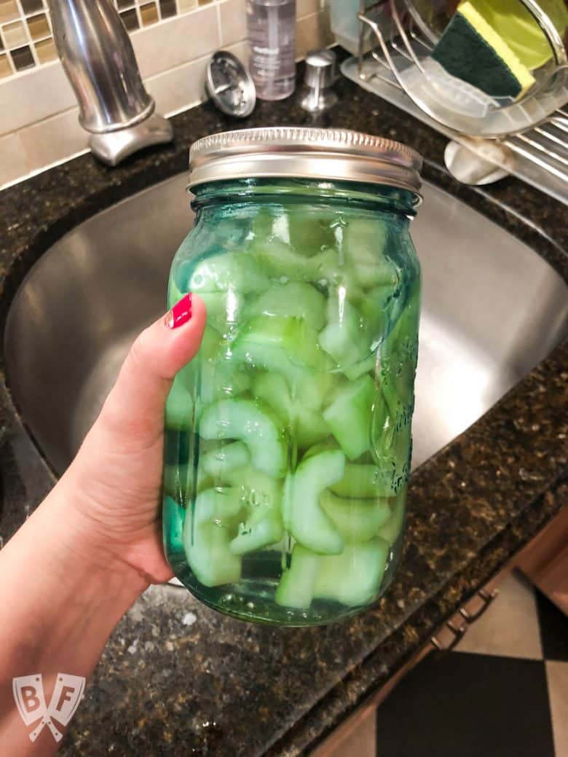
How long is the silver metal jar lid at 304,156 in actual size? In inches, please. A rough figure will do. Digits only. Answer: 3
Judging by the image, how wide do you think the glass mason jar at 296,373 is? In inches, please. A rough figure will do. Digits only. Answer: 3
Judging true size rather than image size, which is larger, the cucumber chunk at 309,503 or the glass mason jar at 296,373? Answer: glass mason jar
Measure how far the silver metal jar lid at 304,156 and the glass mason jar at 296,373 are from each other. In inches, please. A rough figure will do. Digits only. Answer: 3
